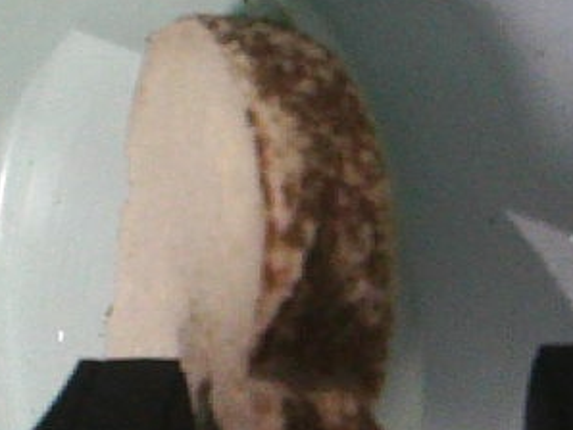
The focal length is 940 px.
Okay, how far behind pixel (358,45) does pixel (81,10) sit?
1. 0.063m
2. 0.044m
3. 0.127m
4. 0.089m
1
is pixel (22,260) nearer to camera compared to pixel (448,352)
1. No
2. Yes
1
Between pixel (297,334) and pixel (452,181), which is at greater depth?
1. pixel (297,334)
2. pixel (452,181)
2
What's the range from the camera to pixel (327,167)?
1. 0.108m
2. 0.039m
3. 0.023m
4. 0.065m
1
